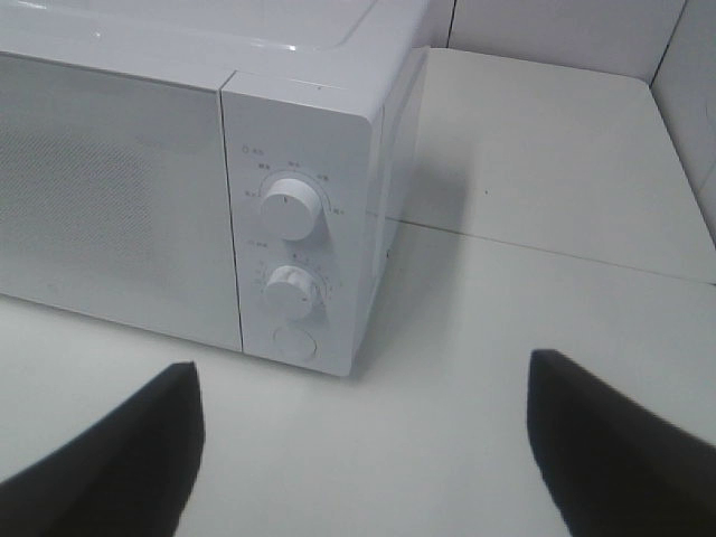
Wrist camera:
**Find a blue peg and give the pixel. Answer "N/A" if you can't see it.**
N/A

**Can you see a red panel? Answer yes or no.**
no

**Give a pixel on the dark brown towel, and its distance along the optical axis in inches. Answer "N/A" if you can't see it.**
N/A

**Estimate depth: the control panel. Answer "N/A" if you can't see it.**
I'd say 15.4 in.

